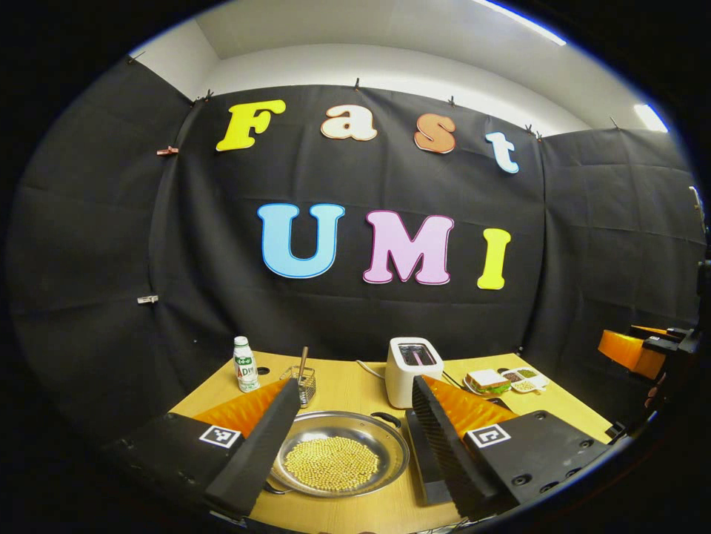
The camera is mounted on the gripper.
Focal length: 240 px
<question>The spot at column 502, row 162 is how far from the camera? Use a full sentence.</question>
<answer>The distance between the lens and the spot at column 502, row 162 is 91.2 centimeters.</answer>
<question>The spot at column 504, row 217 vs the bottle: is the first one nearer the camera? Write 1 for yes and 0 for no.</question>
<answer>0</answer>
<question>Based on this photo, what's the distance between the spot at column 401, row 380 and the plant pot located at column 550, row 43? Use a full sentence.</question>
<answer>I can't tell, because I don't see any plant pot.</answer>
